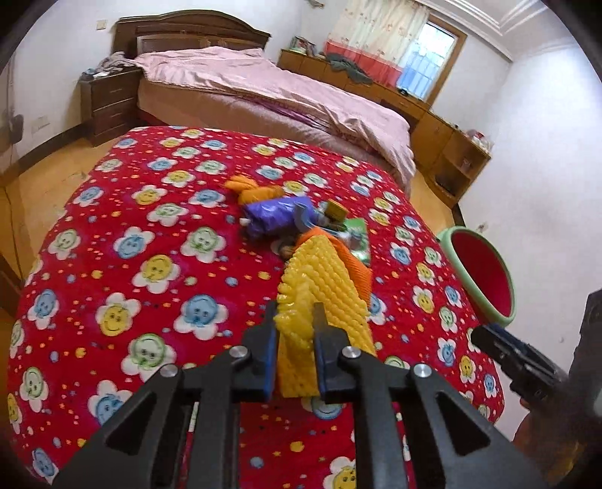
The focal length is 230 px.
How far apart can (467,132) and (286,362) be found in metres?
3.716

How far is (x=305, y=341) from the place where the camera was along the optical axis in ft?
0.326

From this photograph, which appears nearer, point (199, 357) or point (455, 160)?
point (199, 357)

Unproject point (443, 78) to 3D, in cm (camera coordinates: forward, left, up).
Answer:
(216.0, -209.1, 246.4)

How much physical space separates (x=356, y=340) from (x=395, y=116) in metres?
2.158

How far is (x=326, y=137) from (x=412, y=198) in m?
1.416

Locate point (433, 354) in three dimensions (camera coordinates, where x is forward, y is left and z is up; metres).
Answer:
(0.202, -0.147, -0.115)

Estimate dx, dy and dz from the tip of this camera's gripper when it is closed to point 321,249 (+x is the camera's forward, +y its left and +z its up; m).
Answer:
(0.015, -0.015, 0.034)

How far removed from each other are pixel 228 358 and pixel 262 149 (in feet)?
1.215

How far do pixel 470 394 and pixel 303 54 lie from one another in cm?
386.8

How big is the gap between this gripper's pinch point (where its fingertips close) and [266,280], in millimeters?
80

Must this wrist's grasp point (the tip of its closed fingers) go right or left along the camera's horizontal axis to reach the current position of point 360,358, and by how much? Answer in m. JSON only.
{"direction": "right", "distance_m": 0.022}

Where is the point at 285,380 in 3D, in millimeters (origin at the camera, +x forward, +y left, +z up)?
(110, 7, -70)

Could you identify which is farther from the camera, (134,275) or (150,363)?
(134,275)

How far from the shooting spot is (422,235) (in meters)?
0.352

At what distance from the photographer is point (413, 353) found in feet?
0.644

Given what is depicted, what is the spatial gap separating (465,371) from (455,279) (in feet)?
0.507

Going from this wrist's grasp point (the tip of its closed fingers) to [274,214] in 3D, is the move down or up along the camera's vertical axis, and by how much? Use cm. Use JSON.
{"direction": "up", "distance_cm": 6.7}

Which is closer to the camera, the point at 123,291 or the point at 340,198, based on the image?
the point at 123,291

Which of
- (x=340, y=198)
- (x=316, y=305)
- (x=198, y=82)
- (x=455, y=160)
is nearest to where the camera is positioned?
(x=316, y=305)

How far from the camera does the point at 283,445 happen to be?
0.116m

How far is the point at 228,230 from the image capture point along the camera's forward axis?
229 millimetres

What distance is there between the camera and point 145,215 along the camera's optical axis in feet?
0.669

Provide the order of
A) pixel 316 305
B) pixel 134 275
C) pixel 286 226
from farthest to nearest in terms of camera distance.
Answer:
pixel 286 226 → pixel 134 275 → pixel 316 305

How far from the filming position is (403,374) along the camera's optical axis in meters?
0.066

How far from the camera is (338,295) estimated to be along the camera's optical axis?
13.7 centimetres

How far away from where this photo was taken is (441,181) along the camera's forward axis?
92.25 inches
